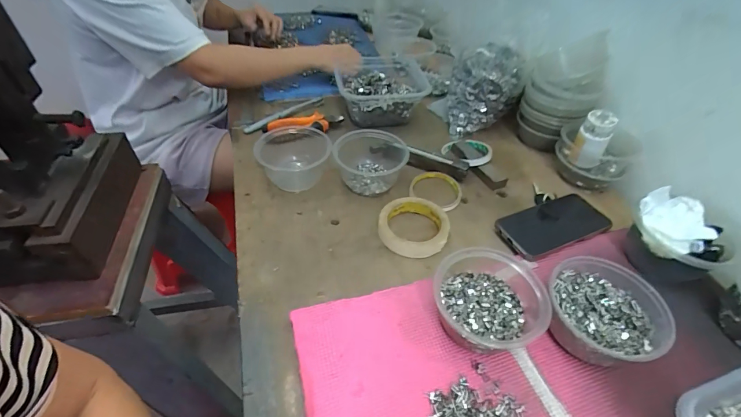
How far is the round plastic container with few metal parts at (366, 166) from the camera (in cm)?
57.7
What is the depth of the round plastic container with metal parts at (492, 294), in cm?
39.4
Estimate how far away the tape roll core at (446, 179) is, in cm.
57.9
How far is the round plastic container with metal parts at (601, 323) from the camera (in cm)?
39.1
